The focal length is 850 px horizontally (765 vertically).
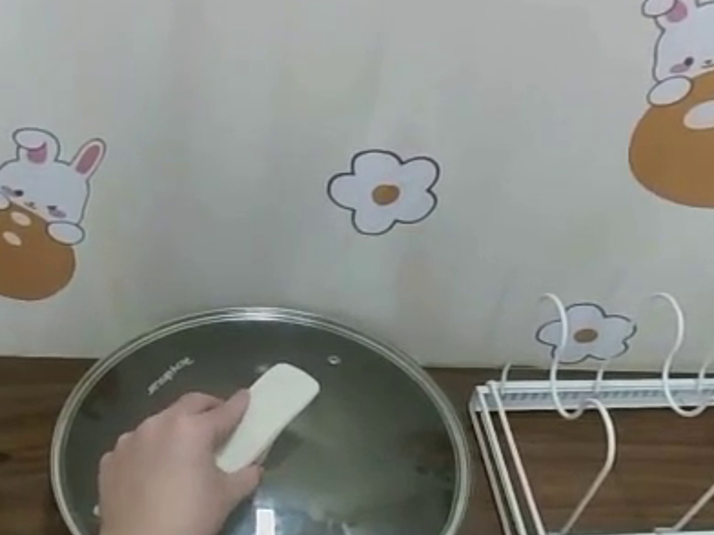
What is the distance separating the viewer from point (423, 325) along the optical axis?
0.774 metres

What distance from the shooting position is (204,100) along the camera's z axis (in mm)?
586

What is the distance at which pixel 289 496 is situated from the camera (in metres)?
0.727

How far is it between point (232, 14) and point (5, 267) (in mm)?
305

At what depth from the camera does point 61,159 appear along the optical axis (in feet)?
1.954

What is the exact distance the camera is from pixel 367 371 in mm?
734

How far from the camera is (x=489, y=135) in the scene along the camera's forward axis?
0.632 metres

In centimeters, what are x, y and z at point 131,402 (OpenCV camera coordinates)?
(-19.7, 13.1, 72.0)

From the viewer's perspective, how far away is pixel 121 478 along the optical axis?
0.480 metres

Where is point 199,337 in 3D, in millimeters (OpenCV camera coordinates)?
(-137, 68, 722)

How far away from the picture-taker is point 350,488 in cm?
73.8

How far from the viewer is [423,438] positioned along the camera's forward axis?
2.560 feet

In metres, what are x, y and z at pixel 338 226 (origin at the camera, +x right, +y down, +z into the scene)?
(-0.016, -0.035, 0.679)

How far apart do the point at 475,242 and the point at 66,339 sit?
0.381 meters

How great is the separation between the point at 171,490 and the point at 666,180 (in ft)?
1.520

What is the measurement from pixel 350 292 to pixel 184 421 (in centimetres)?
27.0
